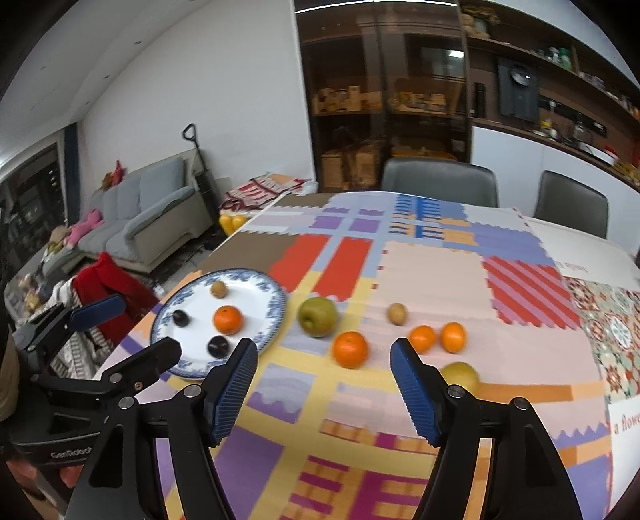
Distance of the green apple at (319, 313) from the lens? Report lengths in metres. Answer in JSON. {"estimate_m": 0.276}
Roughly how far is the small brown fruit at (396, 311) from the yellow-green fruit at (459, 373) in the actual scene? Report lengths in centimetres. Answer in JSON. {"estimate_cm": 11.9}
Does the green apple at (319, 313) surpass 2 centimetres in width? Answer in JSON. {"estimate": true}
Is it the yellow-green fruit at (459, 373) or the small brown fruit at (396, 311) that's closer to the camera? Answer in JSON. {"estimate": "yellow-green fruit"}
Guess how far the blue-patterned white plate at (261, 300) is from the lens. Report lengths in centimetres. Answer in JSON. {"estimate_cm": 35.3}
